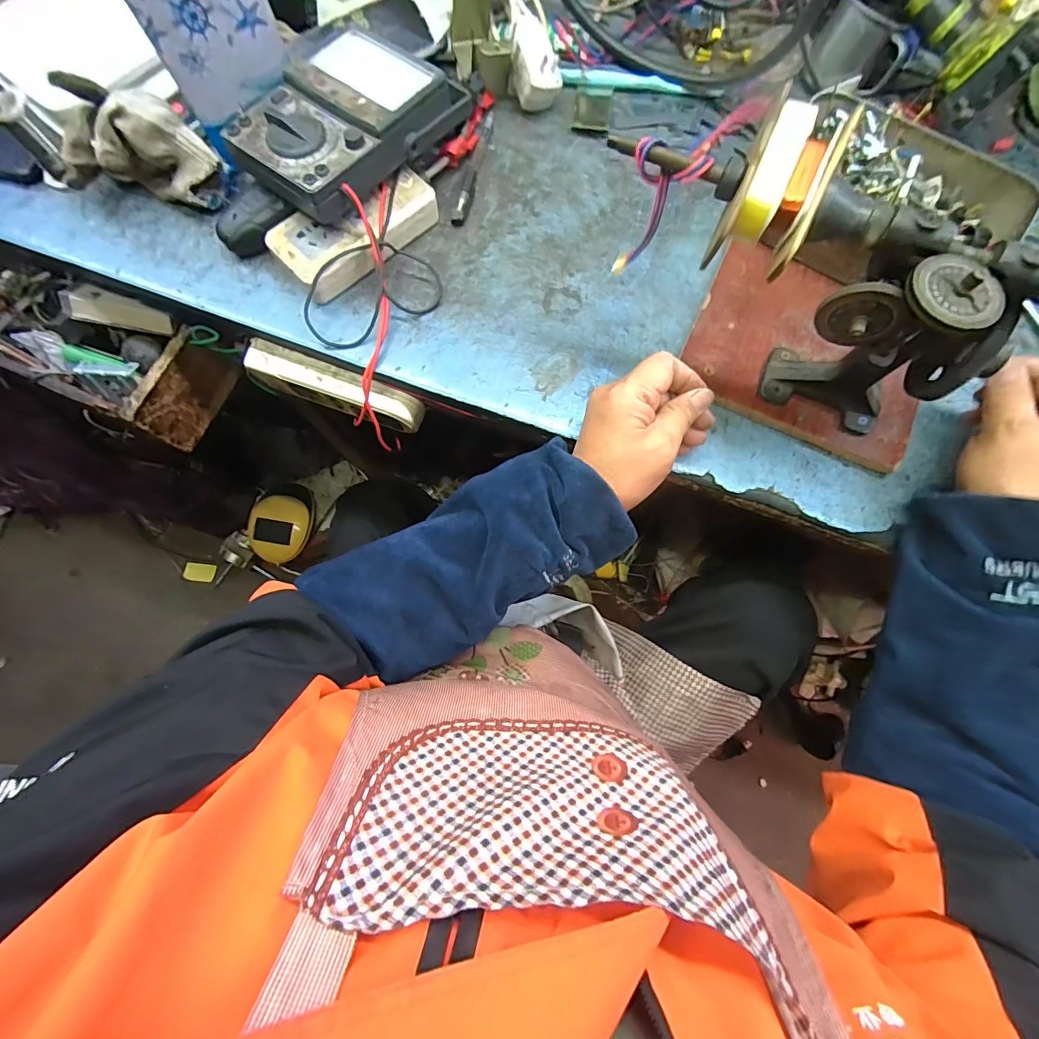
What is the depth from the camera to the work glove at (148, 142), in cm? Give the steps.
Opposite edges: (49, 74), (221, 205)
Real span parallel to the image plane: about 19.6 cm
Apparent span = sqrt((221 - 49)^2 + (205 - 74)^2) = 216 px
Focal length: about 460 px
Distance = focal length * real span / apparent span = 460 * 19.6 / 216 = 41.7 cm
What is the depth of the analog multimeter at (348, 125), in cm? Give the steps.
Opposite edges: (409, 53), (279, 196)
Real span parallel to the image plane: about 16.9 cm
Apparent span = sqrt((409 - 279)^2 + (196 - 53)^2) = 193 px
Distance = focal length * real span / apparent span = 460 * 16.9 / 193 = 40.3 cm
